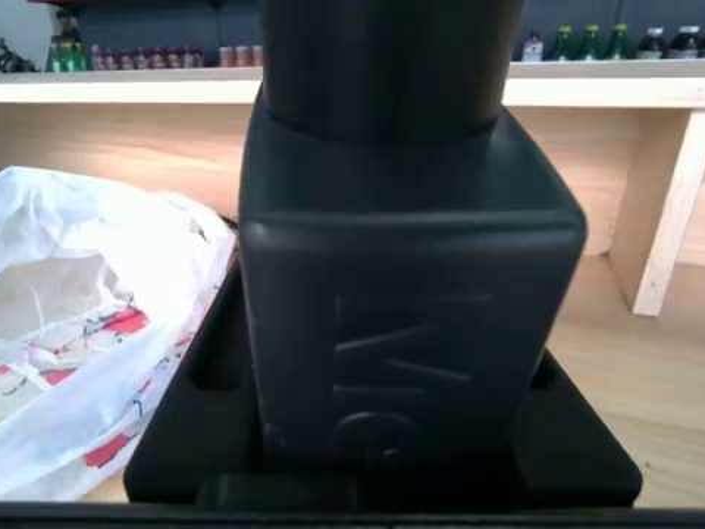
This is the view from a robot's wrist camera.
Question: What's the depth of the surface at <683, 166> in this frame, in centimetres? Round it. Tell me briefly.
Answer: About 34 cm.

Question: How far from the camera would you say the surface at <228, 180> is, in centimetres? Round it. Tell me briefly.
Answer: 58 cm or so.

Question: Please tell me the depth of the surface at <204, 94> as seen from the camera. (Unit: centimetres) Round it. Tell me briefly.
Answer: The camera is 43 cm from the surface at <204, 94>.

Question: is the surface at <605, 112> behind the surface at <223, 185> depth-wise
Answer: No

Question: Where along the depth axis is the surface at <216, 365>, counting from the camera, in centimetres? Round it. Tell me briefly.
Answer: The surface at <216, 365> sits about 8 cm away.

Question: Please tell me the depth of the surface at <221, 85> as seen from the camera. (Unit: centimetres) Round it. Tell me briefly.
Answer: Roughly 42 cm from the viewpoint.

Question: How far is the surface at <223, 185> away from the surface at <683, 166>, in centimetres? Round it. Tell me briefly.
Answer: Looks like 46 cm.

